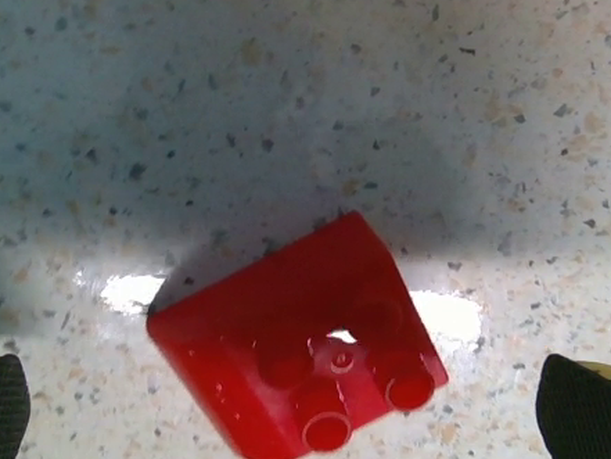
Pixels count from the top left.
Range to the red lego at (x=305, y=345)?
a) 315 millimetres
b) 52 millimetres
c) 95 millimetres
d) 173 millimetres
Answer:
c)
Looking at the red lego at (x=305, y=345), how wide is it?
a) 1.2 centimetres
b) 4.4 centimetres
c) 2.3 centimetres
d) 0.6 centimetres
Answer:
b)
